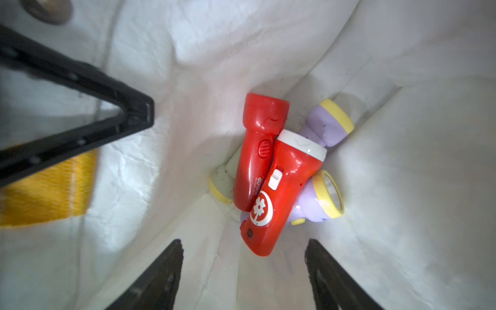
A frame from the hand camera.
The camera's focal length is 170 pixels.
So how far away from us is the red flashlight at [266, 110] in this picture?
[A] 32 cm
[B] 16 cm
Answer: B
The red flashlight at [266, 110] left of the gripper?
[A] No
[B] Yes
Answer: A
Does pointing the jaws straight at the red flashlight at [266, 110] require an upward or a downward shift in the gripper camera image?
[A] down
[B] up
Answer: B
